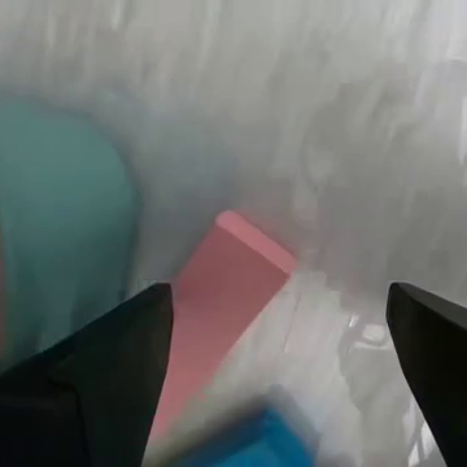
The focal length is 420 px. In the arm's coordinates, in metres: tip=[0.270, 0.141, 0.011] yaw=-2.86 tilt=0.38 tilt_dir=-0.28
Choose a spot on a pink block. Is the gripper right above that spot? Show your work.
Pink block: pixel (214, 305)
Going straight down, the gripper lands at: (295, 287)
Gap right in the image ≈ -0.019 m
Gap up in the image ≈ -0.002 m
Image right, in the arm's axes = (cos(yaw), sin(yaw)) = (cos(-2.86), sin(-2.86)) = (-0.961, -0.278)
Image up, in the arm's axes = (-sin(yaw), cos(yaw)) = (0.278, -0.961)
Move = gap right · image right + gap up · image up = -0.019 · (-0.961, -0.278) + (-0.002) · (0.278, -0.961) = (0.018, 0.007) m
New position = tip + move = (0.270, 0.141) + (0.018, 0.007) = (0.288, 0.148) m
Length of the move = √(0.018² + 0.007²) = 0.019 m
Lined up (within 0.02 m)? 0.019 < 0.02, so yes
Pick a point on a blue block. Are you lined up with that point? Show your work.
Blue block: pixel (241, 440)
Going straight down, the gripper lands at: (295, 287)
Gap right in the image ≈ -0.014 m
Gap up in the image ≈ -0.049 m
Image right, in the arm's axes = (cos(yaw), sin(yaw)) = (cos(-2.86), sin(-2.86)) = (-0.961, -0.278)
Image up, in the arm's axes = (-sin(yaw), cos(yaw)) = (0.278, -0.961)
Move = gap right · image right + gap up · image up = -0.014 · (-0.961, -0.278) + (-0.049) · (0.278, -0.961) = (0.000, 0.051) m
New position = tip + move = (0.270, 0.141) + (0.000, 0.051) = (0.270, 0.192) m
Length of the move = √(0.000² + 0.051²) = 0.051 m
Lined up (within 0.02 m)? 0.051 ≥ 0.02, so no
